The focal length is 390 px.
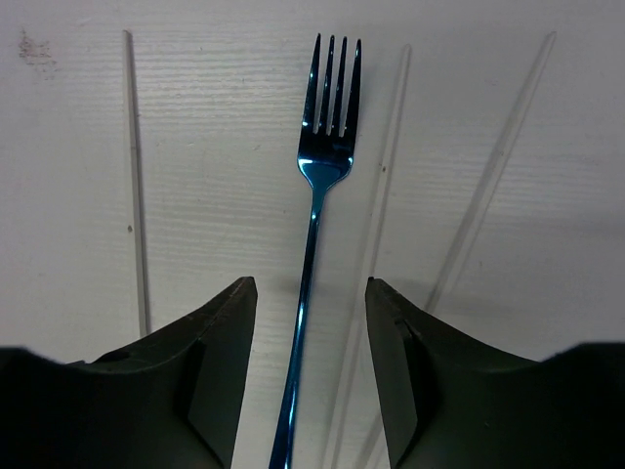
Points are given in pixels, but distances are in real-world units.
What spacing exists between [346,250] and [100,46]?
142 mm

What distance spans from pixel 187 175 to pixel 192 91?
0.04 m

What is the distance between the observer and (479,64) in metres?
0.15

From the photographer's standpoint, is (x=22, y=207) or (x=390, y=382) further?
(x=22, y=207)

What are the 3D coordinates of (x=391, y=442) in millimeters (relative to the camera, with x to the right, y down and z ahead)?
(22, 55, 101)

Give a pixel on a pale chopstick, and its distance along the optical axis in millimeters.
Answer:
(383,186), 166 millimeters

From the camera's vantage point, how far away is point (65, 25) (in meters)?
0.17

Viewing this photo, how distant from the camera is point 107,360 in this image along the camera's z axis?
0.07m

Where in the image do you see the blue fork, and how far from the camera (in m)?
[311, 244], 0.170 m

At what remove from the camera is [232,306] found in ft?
0.36

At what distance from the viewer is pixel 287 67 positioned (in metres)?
0.16

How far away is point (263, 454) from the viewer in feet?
0.63

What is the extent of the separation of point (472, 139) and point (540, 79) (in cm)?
3.5

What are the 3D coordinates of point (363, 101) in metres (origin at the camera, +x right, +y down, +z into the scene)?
(0.023, -0.055, 0.161)

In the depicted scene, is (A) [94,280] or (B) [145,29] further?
(A) [94,280]

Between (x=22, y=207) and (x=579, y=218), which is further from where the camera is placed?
(x=22, y=207)

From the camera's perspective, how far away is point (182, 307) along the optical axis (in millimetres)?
184

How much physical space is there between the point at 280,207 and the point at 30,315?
0.460 feet

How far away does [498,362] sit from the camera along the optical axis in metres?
0.07

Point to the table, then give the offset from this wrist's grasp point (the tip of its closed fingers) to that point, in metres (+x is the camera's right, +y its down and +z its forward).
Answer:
[215, 107], offset (-0.041, -0.075, 0.019)
